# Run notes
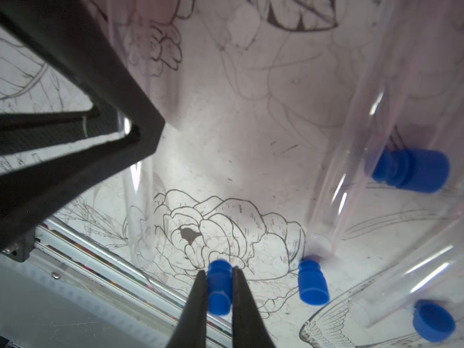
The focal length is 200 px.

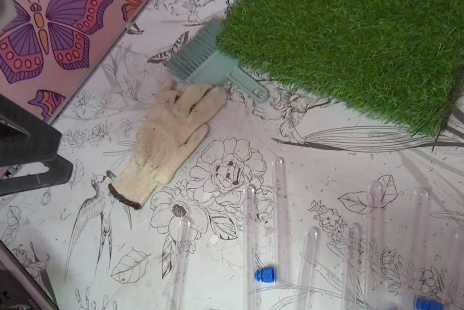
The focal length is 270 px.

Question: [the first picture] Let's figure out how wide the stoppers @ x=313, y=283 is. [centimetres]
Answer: Roughly 1.5 cm

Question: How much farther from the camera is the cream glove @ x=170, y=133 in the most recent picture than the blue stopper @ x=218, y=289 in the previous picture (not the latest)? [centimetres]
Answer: 31.6 cm

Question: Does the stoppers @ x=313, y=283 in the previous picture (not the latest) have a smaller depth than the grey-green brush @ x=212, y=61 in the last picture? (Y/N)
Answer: Y

